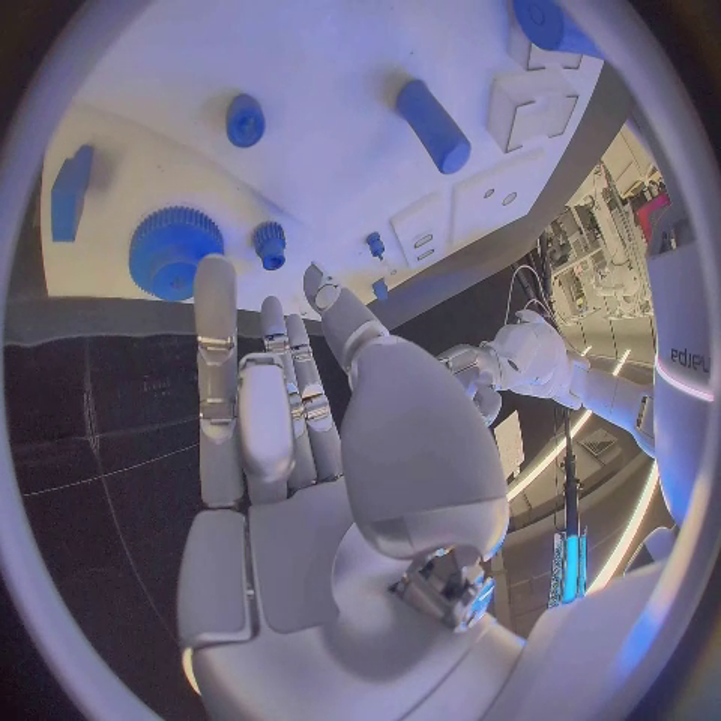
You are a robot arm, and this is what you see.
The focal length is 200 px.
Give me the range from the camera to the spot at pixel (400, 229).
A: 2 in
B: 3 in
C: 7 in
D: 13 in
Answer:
C: 7 in
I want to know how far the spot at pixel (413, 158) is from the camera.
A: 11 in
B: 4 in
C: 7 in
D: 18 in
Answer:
B: 4 in
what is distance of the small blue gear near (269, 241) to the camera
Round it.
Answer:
4 in
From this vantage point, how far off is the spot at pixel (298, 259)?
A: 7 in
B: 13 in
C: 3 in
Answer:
A: 7 in
